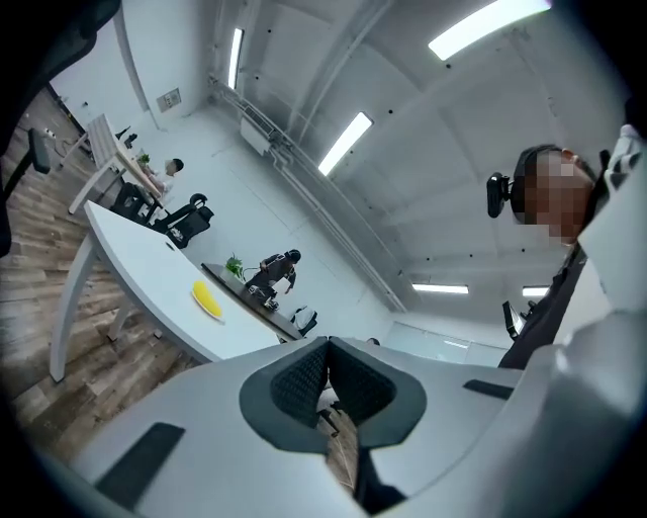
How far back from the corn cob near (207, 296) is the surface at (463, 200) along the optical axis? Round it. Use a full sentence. From the camera, the surface at (463, 200) is more distant than the corn cob near (207, 296) by 161 cm.
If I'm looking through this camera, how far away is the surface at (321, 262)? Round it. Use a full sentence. The surface at (321, 262) lies at roughly 369 cm from the camera.
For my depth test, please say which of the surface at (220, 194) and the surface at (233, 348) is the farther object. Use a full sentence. Seen from the camera, of the surface at (220, 194) and the surface at (233, 348) the further one is the surface at (220, 194).
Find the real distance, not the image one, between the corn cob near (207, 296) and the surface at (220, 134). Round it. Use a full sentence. A string stretched from the corn cob near (207, 296) to the surface at (220, 134) would measure 469 cm.
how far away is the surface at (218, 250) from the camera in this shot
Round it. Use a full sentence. Relative to the camera, the surface at (218, 250) sits at a depth of 279 cm.
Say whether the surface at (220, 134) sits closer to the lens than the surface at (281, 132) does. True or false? False.
